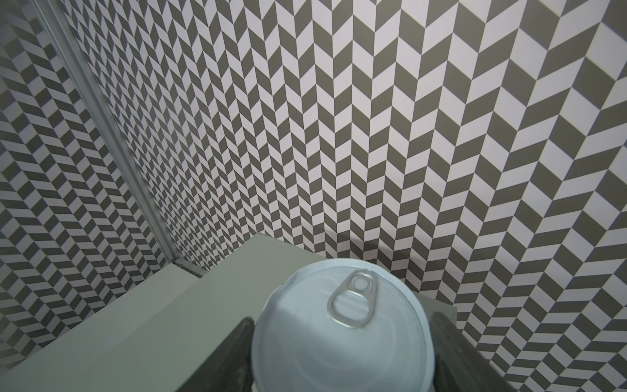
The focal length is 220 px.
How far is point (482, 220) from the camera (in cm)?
25.1
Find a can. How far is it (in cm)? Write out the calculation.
Position in the image: (343, 335)
Opposite edges: (256, 325), (428, 325)
Apparent span = 428 - 256 = 172 px
Real span: about 6.9 cm
Depth = focal length * real span / apparent span = 220 * 6.9 / 172 = 8.8 cm
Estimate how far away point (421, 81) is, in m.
0.22
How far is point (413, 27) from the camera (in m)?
0.20
